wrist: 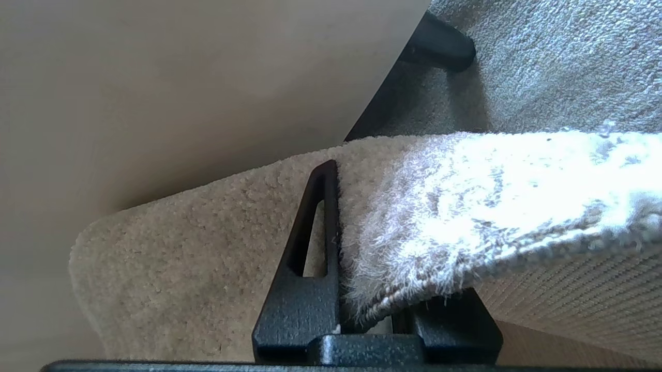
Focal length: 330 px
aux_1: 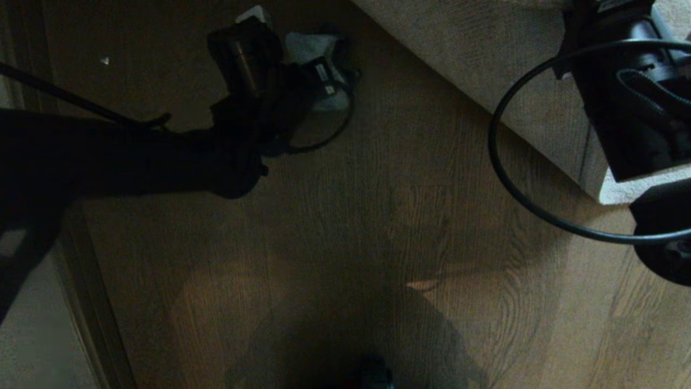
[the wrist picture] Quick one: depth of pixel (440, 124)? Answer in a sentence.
Relative to the camera, pixel (440, 124) sits at a depth of 0.351 metres.

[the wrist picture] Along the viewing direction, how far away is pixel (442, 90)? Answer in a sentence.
Along the camera's viewing axis, pixel (442, 90) is 0.343 metres out.

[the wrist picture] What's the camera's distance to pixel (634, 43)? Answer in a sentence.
In camera coordinates, pixel (634, 43) has a depth of 0.235 metres.

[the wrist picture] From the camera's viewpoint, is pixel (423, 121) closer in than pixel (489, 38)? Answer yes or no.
No.

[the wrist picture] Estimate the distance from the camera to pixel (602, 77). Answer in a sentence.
The image puts pixel (602, 77) at a depth of 0.250 metres.

